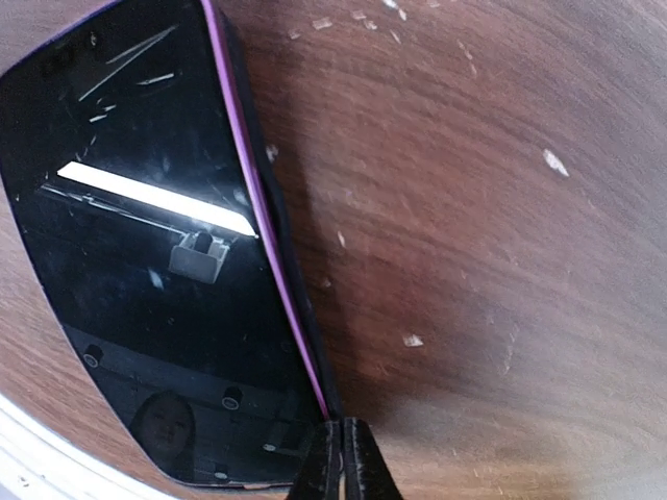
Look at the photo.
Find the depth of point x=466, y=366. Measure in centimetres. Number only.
9.8
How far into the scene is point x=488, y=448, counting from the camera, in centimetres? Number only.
10.8
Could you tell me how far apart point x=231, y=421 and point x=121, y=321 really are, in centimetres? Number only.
4.1
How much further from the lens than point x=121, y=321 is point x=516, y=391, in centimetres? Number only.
2.2
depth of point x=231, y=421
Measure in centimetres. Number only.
8.9
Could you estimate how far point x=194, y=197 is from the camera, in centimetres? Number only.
6.9
